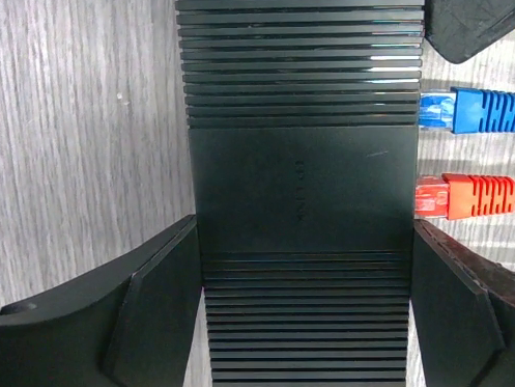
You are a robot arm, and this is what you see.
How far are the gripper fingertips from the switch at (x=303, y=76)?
5.2cm in a straight line.

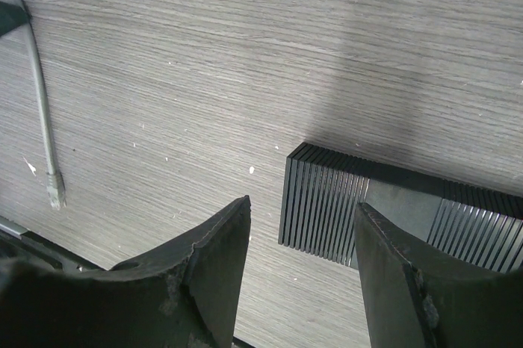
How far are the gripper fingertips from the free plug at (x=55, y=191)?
33.0cm in a straight line.

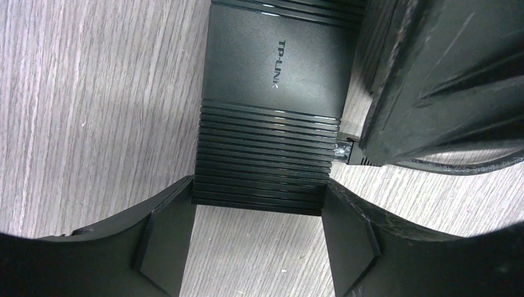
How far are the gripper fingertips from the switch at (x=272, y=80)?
5.8cm in a straight line.

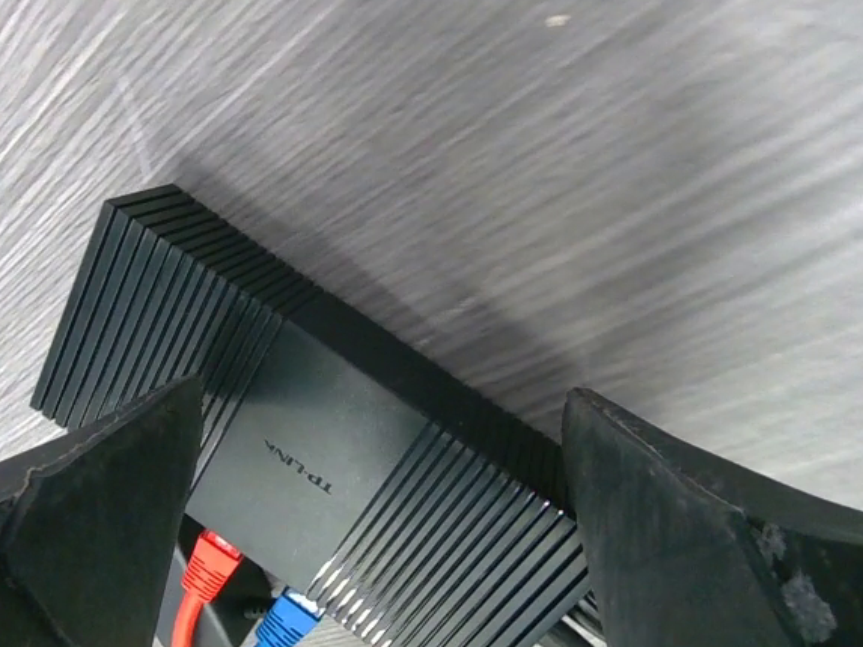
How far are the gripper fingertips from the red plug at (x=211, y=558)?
7.0cm in a straight line.

